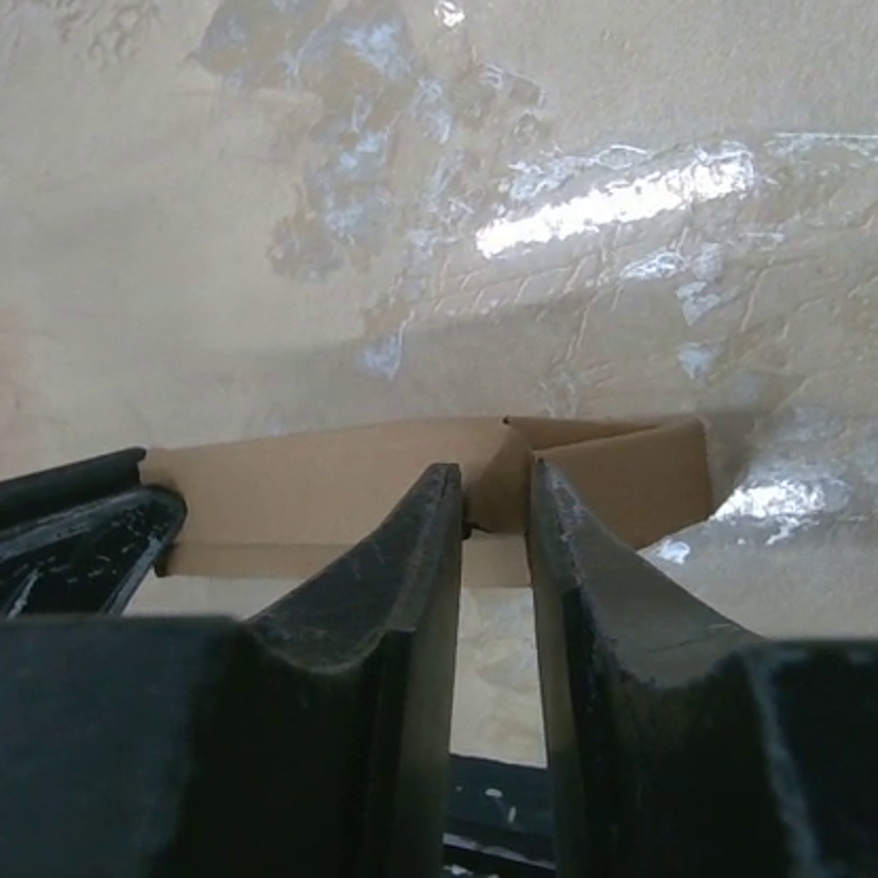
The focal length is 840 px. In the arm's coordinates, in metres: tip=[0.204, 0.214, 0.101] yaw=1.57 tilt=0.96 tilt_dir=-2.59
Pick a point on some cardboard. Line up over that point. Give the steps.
Cardboard: pixel (282, 506)
Going straight down, the gripper lands at: (590, 454)
Error right in the picture ~ -0.066 m
Error up in the picture ~ -0.016 m
Picture right, in the arm's axes = (cos(yaw), sin(yaw)) = (cos(1.57), sin(1.57)) = (0.001, 1.000)
Picture up, in the arm's axes = (-sin(yaw), cos(yaw)) = (-1.000, 0.001)
Move = error right * picture right + error up * picture up = -0.066 * (0.001, 1.000) + (-0.016) * (-1.000, 0.001) = (0.016, -0.066) m
New position = tip + move = (0.204, 0.214) + (0.016, -0.066) = (0.220, 0.148) m
Distance to move = sqrt(0.016**2 + (-0.066)**2) = 0.068 m
Lined up before moving (within 0.02 m)? 0.068 >= 0.02, so no
